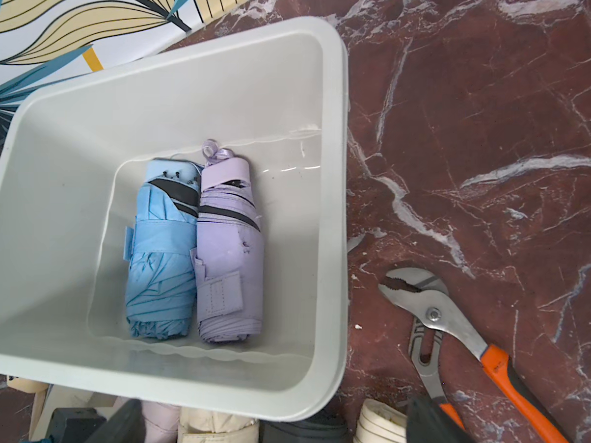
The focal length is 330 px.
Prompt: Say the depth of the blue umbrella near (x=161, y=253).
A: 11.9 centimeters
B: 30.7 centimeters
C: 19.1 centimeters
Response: B

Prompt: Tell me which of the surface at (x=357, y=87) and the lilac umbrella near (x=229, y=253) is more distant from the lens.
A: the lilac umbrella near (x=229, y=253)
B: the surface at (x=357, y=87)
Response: B

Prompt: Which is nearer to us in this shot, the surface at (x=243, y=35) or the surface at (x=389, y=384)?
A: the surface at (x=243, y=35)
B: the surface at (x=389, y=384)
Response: A

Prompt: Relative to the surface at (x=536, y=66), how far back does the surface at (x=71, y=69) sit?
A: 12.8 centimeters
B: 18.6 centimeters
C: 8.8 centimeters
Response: B

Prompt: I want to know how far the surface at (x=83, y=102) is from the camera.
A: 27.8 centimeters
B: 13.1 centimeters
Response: A

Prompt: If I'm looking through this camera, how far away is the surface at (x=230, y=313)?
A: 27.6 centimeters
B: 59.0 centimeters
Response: A

